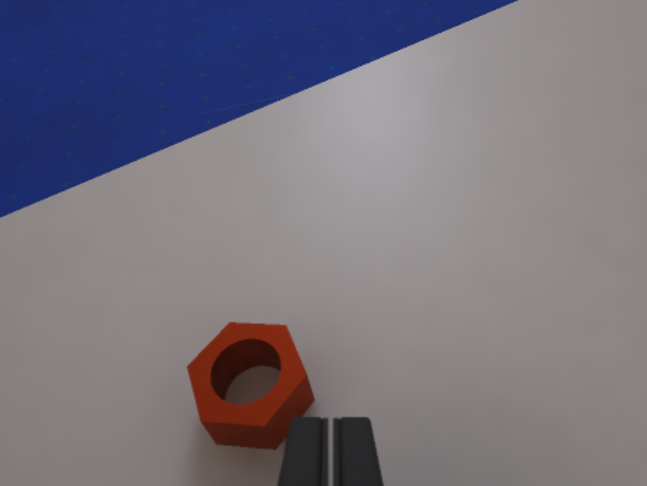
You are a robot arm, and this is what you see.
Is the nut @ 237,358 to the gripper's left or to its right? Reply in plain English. Compared with the jaws, the nut @ 237,358 is off to the left.
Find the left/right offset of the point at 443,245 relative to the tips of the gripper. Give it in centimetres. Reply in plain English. The side-to-side move that centers the gripper on the point at 443,245 is 3.4 cm right.
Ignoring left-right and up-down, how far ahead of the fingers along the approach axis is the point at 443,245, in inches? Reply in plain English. The approach-axis offset between the TCP and the point at 443,245 is 2.7 in.
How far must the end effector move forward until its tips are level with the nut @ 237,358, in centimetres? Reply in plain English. The nut @ 237,358 lies ahead of the gripper tips, along the gripper axis, by 3.3 cm.
